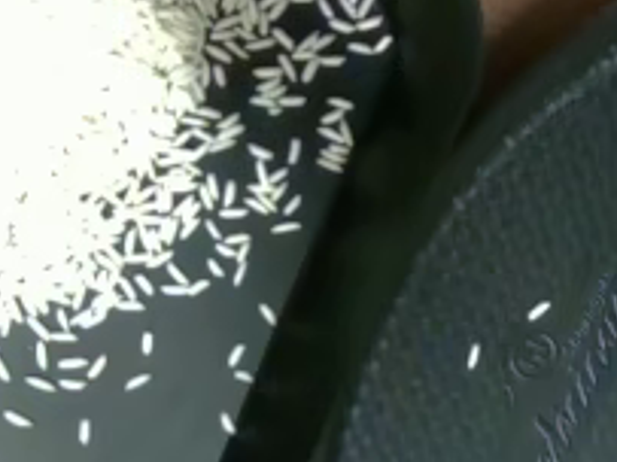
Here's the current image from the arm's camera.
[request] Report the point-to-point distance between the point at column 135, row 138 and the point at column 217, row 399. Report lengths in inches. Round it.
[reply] 3 inches
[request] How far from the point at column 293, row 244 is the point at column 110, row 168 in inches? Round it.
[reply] 2 inches
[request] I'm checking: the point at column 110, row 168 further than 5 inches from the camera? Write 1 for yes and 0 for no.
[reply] 1
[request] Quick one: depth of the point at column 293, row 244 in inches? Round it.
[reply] 10 inches
